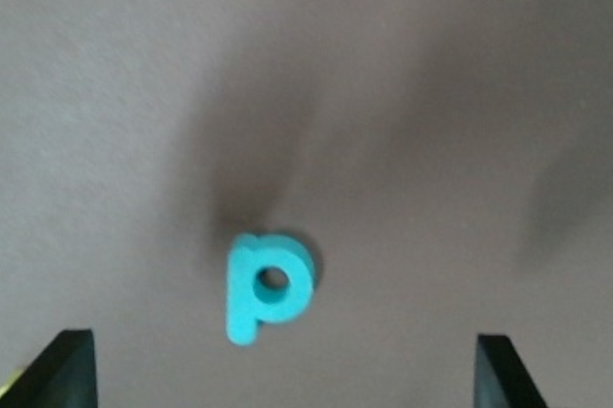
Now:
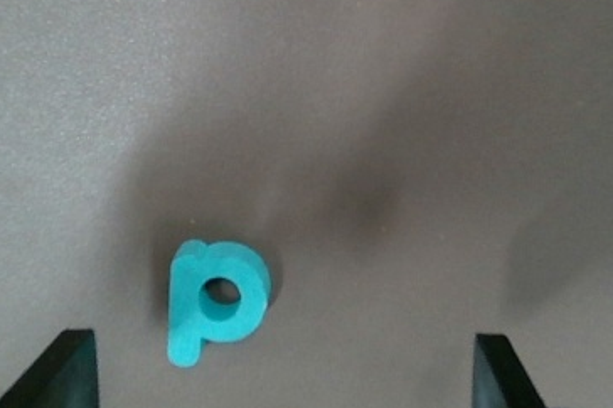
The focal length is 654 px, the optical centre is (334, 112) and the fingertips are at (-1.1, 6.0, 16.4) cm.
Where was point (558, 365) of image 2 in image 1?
[566, 331]
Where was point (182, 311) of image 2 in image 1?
[239, 296]
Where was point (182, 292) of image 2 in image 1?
[238, 280]
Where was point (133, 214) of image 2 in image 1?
[193, 200]
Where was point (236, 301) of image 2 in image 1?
[285, 286]
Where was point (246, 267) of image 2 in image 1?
[293, 257]
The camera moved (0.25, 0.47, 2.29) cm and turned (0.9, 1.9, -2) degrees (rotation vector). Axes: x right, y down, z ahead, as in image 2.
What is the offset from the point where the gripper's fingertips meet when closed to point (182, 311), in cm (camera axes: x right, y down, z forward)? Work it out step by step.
Match in image 1: (239, 296)
Lens distortion: small
With the camera's turn undone = (239, 296) rotated by (-0.9, -1.9, 2) degrees = (210, 304)
Parallax in x = 210 - 182 = 28 px
Pixels from centre = 210 - 334 = -124 px
Depth = (focal length * move right - pixels from centre * move ahead) / parallax = (654 * 0.25 - (-124) * 2.29) / 28 = (163.5 - (-283.96)) / 28 = 447.46 / 28 = 16.0 cm
Right of the camera = (x - centre x) * depth / focal length = (182 - 334) * 16.0 / 654 = -3.7 cm
Down from the camera = (y - centre y) * depth / focal length = (311 - 112) * 16.0 / 654 = 4.9 cm
From the fingertips = (right, down, depth) - fingertips = (-3.7, 4.9, 16.0) - (-1.1, 6.0, 16.4) = (-2.6, -1.1, -0.4) cm
Would closing now pinch that exact spot? maybe
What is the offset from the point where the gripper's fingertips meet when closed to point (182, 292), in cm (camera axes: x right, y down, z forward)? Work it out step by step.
Match in image 1: (238, 280)
Lens distortion: small
With the camera's turn undone = (238, 280) rotated by (-0.9, -1.9, 2) degrees = (209, 288)
Parallax in x = 209 - 182 = 27 px
Pixels from centre = 209 - 334 = -125 px
Depth = (focal length * move right - pixels from centre * move ahead) / parallax = (654 * 0.25 - (-125) * 2.29) / 27 = (163.5 - (-286.25)) / 27 = 449.75 / 27 = 16.7 cm
Right of the camera = (x - centre x) * depth / focal length = (182 - 334) * 16.7 / 654 = -3.9 cm
Down from the camera = (y - centre y) * depth / focal length = (292 - 112) * 16.7 / 654 = 4.6 cm
From the fingertips = (right, down, depth) - fingertips = (-3.9, 4.6, 16.7) - (-1.1, 6.0, 16.4) = (-2.8, -1.4, 0.3) cm
Would closing now pinch that exact spot? maybe
